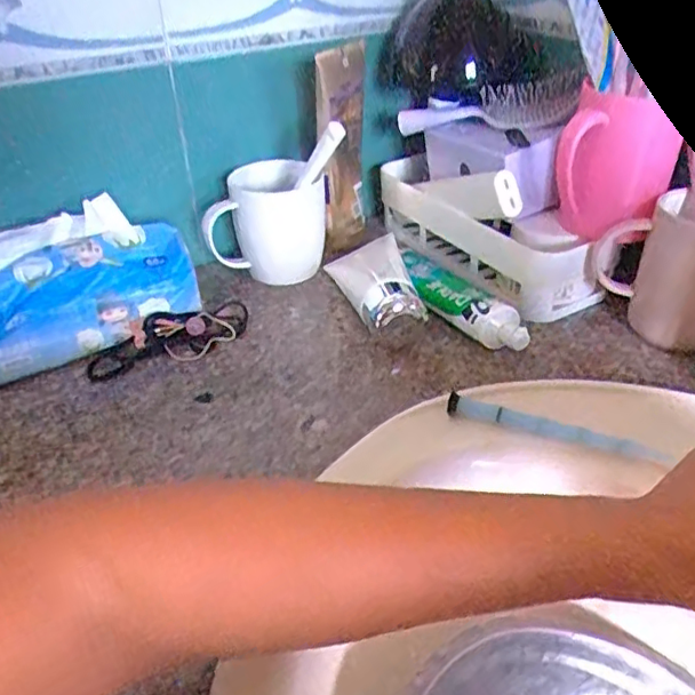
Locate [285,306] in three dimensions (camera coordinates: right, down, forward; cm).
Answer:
(-5.6, -3.7, 59.8)

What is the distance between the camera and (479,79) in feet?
1.946

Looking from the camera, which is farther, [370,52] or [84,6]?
[370,52]

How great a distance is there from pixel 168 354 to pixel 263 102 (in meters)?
0.279

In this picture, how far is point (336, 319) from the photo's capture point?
22.45 inches

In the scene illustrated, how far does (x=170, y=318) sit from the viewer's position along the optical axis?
56.3 centimetres

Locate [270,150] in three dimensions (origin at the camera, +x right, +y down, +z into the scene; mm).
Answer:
(-84, -215, 726)

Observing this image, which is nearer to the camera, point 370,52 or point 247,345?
point 247,345

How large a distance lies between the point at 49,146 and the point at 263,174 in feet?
0.742

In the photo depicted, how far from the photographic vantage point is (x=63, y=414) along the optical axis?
1.609 ft

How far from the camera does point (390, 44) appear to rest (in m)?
0.609

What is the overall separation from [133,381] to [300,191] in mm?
217

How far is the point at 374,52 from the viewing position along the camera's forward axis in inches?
23.98

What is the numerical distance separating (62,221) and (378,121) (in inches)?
12.00

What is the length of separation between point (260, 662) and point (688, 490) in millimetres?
214

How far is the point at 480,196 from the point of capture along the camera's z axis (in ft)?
1.919

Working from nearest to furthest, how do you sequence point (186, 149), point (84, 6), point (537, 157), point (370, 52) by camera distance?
point (84, 6), point (537, 157), point (370, 52), point (186, 149)

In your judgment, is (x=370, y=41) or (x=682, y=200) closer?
(x=682, y=200)

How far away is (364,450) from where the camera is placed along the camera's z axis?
427 mm

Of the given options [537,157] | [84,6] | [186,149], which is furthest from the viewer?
[186,149]

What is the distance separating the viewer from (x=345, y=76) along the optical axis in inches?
22.78

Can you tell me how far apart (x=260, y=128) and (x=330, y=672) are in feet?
1.769

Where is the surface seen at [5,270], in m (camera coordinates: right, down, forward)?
(-0.260, -0.059, 0.504)
